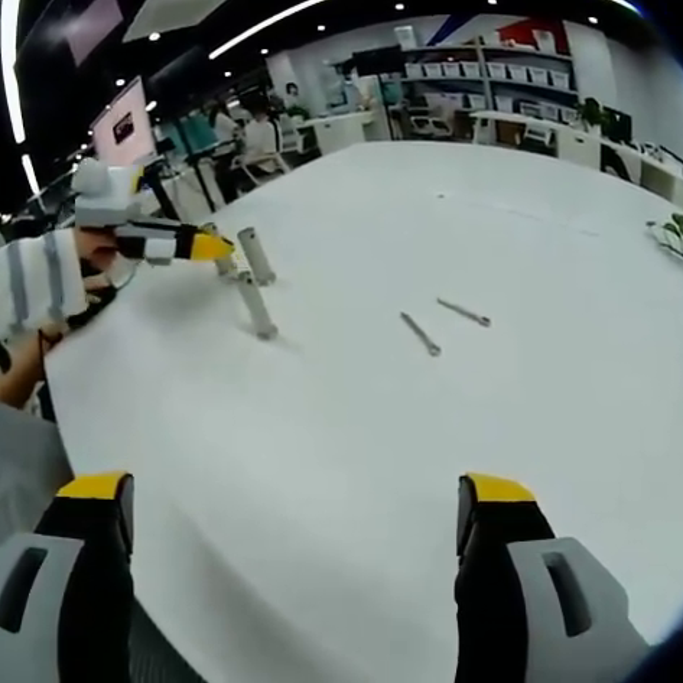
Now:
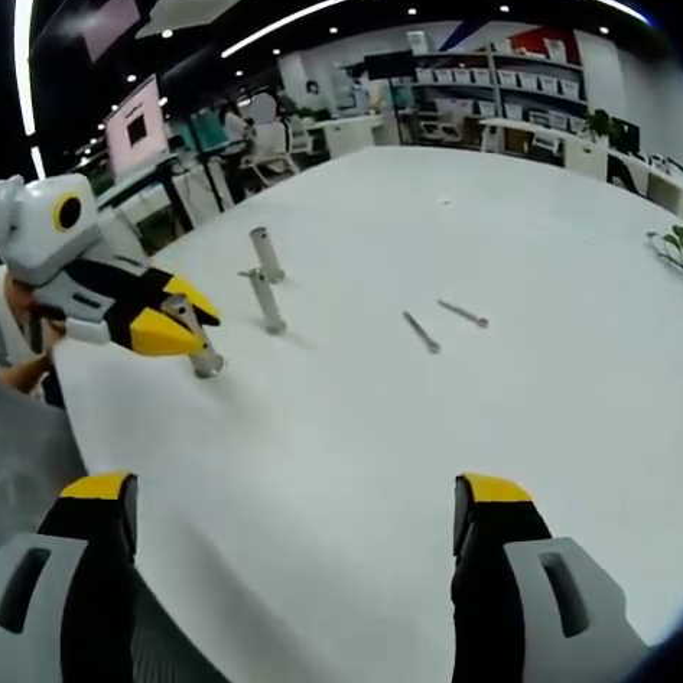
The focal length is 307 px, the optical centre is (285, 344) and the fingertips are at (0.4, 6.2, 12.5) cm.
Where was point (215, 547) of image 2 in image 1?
[214, 546]
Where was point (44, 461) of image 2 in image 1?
[39, 474]
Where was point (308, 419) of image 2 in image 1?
[302, 428]
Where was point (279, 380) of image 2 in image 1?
[271, 387]
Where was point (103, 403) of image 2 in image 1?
[96, 411]
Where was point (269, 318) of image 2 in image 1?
[259, 323]
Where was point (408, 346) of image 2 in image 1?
[406, 348]
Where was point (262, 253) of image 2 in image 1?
[250, 255]
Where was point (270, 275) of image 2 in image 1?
[259, 277]
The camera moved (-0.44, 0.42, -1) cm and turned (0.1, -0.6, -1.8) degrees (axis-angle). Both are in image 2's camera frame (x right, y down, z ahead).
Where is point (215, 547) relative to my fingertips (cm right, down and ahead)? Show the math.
In image 1: (214, 546)
Lens distortion: too large to triangulate
Estimated depth ≈ 14.8 cm
Right of the camera ≈ -4.1 cm
Down from the camera ≈ 12.0 cm
Offset = (right, down, depth) - fingertips = (-4.1, 12.0, 14.8) - (0.4, 6.2, 12.5) = (-4.5, 5.8, 2.3) cm
Between the fingers? no
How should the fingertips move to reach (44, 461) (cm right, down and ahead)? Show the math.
In image 1: (39, 474)
Lens distortion: too large to triangulate
Estimated depth ≈ 21.0 cm
Right of the camera ≈ -23.3 cm
Down from the camera ≈ 11.3 cm
Offset = (right, down, depth) - fingertips = (-23.3, 11.3, 21.0) - (0.4, 6.2, 12.5) = (-23.7, 5.1, 8.5) cm
Between the fingers? no
